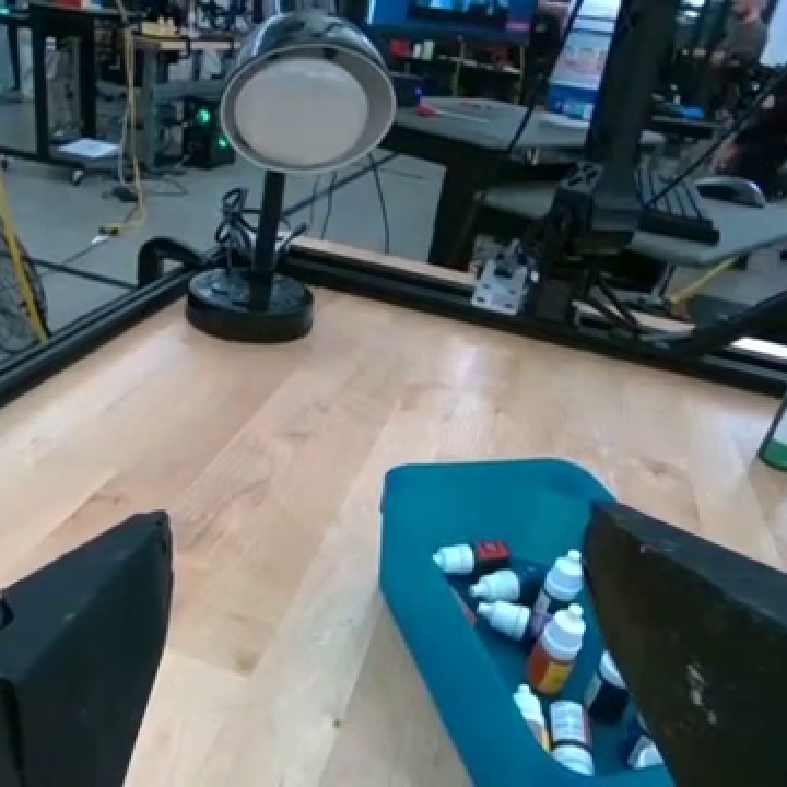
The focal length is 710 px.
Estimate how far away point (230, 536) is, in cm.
42.1
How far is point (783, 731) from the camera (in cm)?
6.6
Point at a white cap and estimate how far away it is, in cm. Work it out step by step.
Location: (560, 637)
Endpoints: (552, 657), (577, 606)
Span in pixels = sqrt((577 - 552)**2 + (657 - 606)**2) = 57 px
Actual span ~ 2.7 cm
Distance = focal length * actual span / span in pixels = 710 * 2.7 / 57 = 33.6 cm
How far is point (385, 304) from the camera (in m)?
0.795
